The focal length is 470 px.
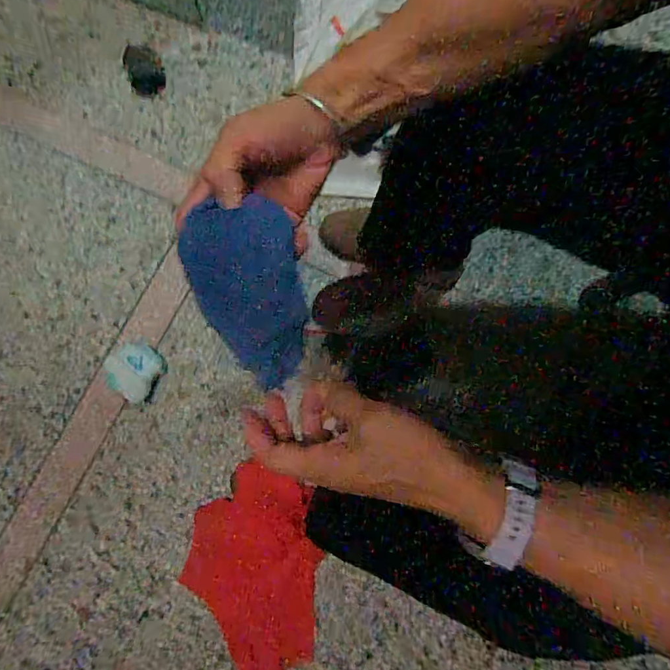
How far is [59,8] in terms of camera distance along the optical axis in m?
0.907

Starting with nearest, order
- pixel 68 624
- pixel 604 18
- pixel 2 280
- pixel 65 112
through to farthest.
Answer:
pixel 604 18 < pixel 68 624 < pixel 2 280 < pixel 65 112

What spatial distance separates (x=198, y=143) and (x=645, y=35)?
73.3 cm

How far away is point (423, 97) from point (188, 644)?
29.65 inches

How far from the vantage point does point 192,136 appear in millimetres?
849

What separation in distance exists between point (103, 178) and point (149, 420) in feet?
1.472

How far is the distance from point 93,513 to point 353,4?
95.2 centimetres

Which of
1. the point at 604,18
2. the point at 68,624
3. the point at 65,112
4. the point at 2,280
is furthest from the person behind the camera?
the point at 65,112

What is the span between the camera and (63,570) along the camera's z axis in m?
0.671

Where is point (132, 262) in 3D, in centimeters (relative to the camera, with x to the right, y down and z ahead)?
(-35.6, -12.6, 79.6)

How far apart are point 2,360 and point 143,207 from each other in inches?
13.85

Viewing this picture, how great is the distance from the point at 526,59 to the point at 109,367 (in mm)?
698

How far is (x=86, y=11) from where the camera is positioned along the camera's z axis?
910 millimetres

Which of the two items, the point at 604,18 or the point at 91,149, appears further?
the point at 91,149

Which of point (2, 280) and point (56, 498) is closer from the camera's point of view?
point (56, 498)

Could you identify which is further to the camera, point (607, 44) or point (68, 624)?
point (68, 624)

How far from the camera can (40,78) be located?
2.839ft

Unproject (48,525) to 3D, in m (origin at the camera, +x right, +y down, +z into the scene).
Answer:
(-0.444, 0.296, 0.689)

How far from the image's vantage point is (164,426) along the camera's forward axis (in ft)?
2.410

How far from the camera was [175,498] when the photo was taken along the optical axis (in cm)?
71.4

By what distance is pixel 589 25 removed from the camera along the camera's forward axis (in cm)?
28.3

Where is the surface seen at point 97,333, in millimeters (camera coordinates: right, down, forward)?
(-402, -3, 760)

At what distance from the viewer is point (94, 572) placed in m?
0.678
